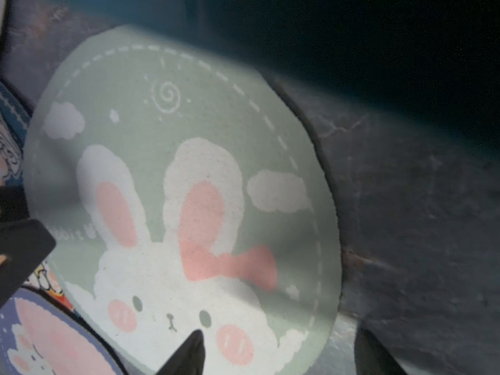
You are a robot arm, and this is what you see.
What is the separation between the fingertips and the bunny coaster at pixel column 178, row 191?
0.074 m, roughly.
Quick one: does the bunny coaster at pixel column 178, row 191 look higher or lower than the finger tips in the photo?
The bunny coaster at pixel column 178, row 191 is higher in the photo.
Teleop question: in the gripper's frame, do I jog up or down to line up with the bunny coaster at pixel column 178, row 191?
Move the gripper up.
